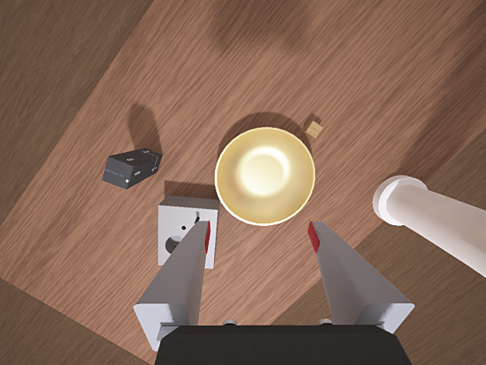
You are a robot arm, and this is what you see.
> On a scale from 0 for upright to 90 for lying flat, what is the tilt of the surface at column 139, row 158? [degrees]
0°
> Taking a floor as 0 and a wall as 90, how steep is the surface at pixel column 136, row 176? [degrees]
90°
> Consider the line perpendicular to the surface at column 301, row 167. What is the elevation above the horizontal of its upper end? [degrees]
46°
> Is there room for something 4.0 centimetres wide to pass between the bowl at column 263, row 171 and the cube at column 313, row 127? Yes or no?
No
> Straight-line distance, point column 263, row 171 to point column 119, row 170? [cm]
21.7 centimetres
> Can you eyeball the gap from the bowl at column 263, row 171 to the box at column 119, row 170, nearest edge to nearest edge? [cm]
9.3 centimetres
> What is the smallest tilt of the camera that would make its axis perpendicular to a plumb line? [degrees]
76°
